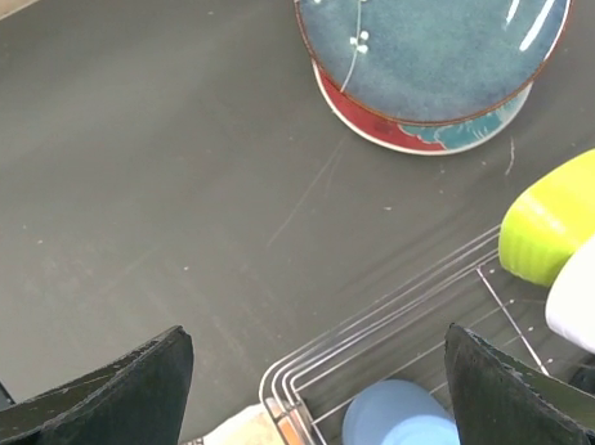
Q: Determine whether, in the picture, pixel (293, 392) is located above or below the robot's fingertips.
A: below
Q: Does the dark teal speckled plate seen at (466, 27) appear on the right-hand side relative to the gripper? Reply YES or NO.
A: YES
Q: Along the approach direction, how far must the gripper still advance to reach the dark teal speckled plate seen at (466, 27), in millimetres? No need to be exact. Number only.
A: 329
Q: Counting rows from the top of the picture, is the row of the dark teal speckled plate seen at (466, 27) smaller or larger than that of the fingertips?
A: smaller
